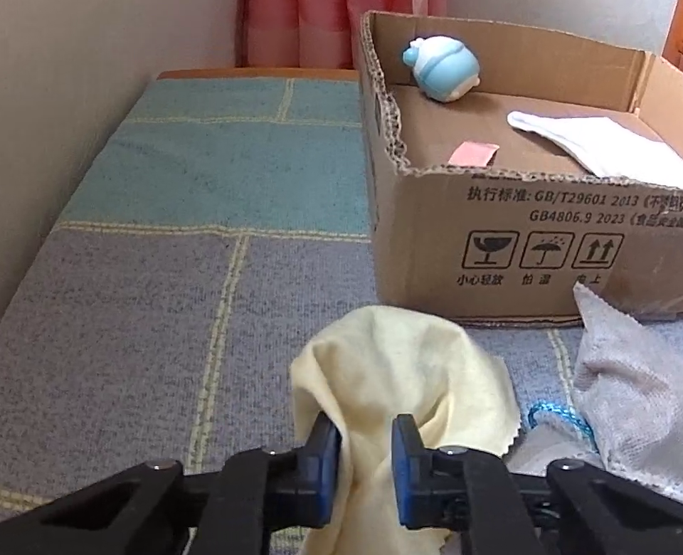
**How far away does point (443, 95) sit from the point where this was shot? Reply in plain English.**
Along the camera's viewing axis, point (443, 95) is 35.7 centimetres out.

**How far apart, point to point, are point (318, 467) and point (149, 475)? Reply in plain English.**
Taking depth into account, point (318, 467) and point (149, 475) are 3.4 centimetres apart.

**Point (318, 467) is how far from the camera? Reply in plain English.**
Point (318, 467) appears at a camera distance of 10.2 centimetres.

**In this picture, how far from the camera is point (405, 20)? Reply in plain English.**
From the viewpoint of this photo, point (405, 20) is 36.2 centimetres away.

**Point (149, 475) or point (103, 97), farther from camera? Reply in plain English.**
From the camera's viewpoint, the farther of point (149, 475) and point (103, 97) is point (103, 97).

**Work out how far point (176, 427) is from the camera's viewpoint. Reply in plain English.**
Along the camera's viewing axis, point (176, 427) is 18.6 centimetres out.

